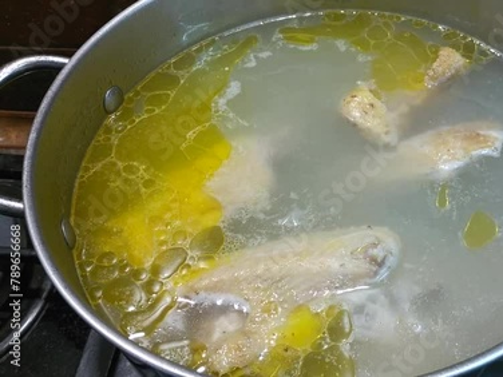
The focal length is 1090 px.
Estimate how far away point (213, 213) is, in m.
0.504
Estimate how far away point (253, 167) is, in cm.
52.0
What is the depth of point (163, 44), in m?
0.559
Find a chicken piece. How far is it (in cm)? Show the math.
Pixel: (278, 289)
Opposite edges: (174, 326), (393, 233)
Size in pixels = √((393 - 174)² + (326 - 233)²) = 238 px
Physical size ≈ 10.5 cm
Distance = focal length · physical size / size in pixels = 1090 · 10.5 / 238 = 48.1 cm
